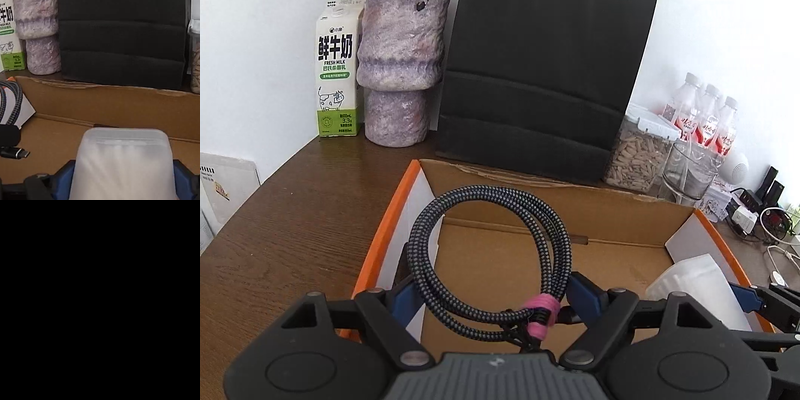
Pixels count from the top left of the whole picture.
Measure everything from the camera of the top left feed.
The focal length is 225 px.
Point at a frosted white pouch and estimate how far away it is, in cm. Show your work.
Position in the image: (124, 165)
Opposite edges: (73, 180), (174, 180)
Apparent span = 174 - 73 = 101 px
Real span: about 5.4 cm
Distance = focal length * real span / apparent span = 225 * 5.4 / 101 = 12.0 cm
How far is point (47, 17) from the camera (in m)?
0.429
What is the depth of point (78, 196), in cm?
10.8
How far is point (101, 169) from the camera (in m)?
0.118
